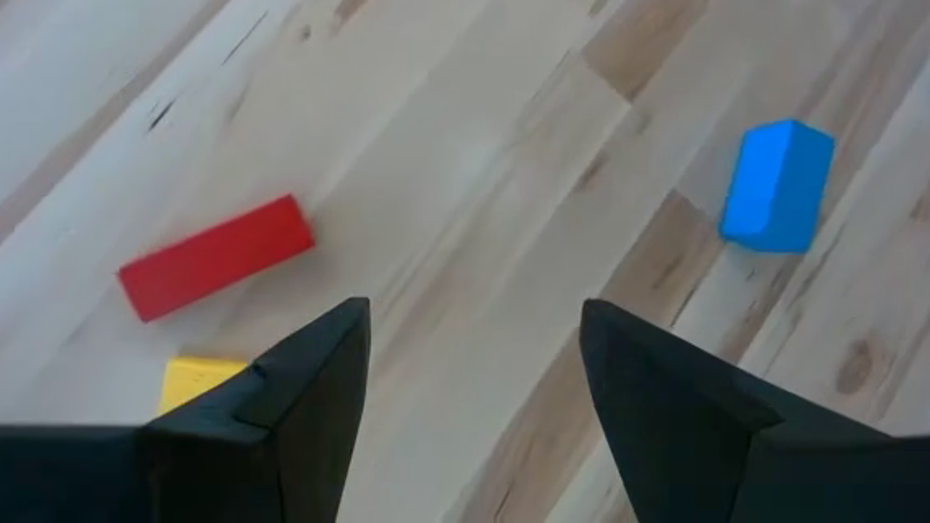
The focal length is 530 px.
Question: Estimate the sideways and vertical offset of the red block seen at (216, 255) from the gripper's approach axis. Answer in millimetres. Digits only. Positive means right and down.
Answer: (-101, 27)

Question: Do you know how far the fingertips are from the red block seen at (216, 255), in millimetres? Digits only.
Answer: 147

